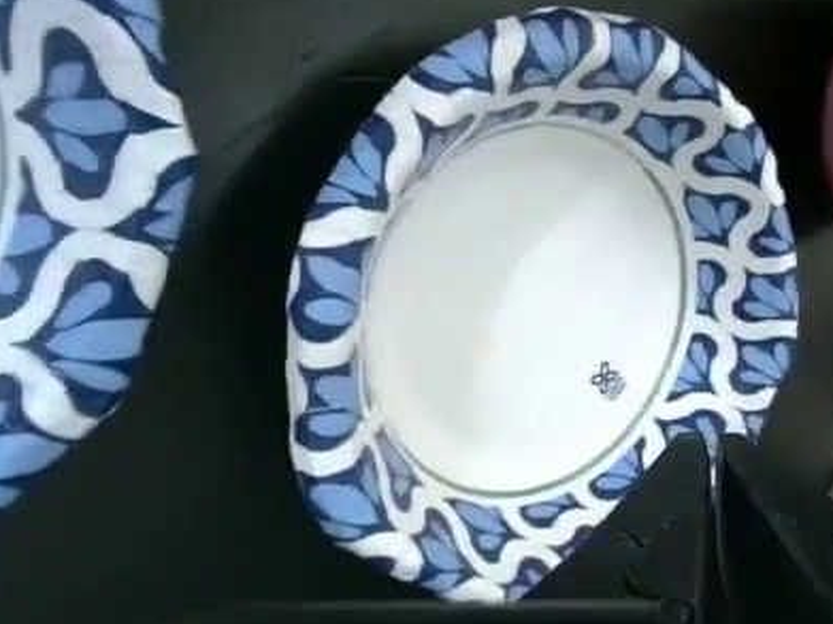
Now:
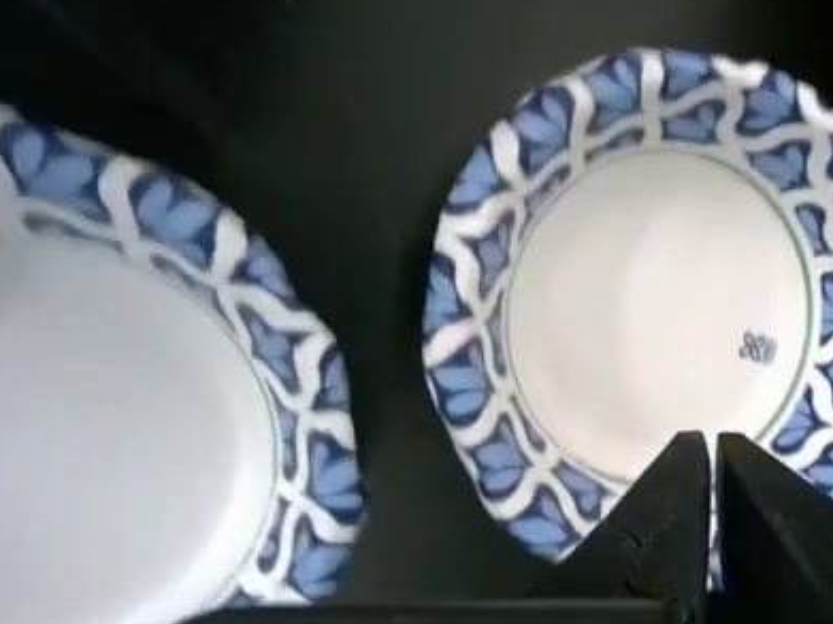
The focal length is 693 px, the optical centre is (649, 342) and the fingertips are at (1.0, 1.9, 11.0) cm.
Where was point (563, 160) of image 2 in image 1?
[540, 96]
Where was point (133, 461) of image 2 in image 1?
out of view
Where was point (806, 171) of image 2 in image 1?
[730, 230]
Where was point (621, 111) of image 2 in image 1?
[620, 80]
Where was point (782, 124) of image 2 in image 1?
[737, 177]
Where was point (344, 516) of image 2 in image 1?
[85, 400]
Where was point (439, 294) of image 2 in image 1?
[360, 168]
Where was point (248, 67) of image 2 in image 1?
out of view
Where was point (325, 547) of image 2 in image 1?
[29, 434]
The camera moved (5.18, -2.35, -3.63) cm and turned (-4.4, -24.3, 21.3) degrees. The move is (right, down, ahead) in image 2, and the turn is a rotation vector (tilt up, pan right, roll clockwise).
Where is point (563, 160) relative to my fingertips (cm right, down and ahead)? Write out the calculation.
Match in image 1: (540, 96)
Lens distortion: small
With the camera's turn undone = (540, 96) rotated by (4.4, 24.3, -21.3) degrees = (737, 39)
Disparity in x = 737 - 563 = 174 px
Pixels from centre = 737 - 649 = 88 px
Depth = (focal length * move right - pixels from centre * move ahead) / disparity = (693 * 5.18 - 88 * (-3.63)) / 174 = (3589.74 - (-319.44)) / 174 = 3909.18 / 174 = 22.5 cm
Right of the camera = (x - centre x) * depth / focal length = (563 - 649) * 22.5 / 693 = -2.8 cm
Down from the camera = (y - centre y) * depth / focal length = (160 - 342) * 22.5 / 693 = -5.9 cm
From the fingertips = (right, down, depth) - fingertips = (-2.8, -5.9, 22.5) - (1.0, 1.9, 11.0) = (-3.8, -7.8, 11.5) cm
Between the fingers? no
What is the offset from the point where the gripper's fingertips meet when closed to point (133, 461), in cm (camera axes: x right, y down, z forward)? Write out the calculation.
Match in image 1: out of view, so can't triangulate
Estimated depth ~ 21.1 cm
Right of the camera ~ -16.0 cm
Down from the camera ~ 3.7 cm
From the fingertips = (right, down, depth) - fingertips = (-16.0, 3.7, 21.1) - (1.0, 1.9, 11.0) = (-17.0, 1.8, 10.1) cm
Between the fingers? no
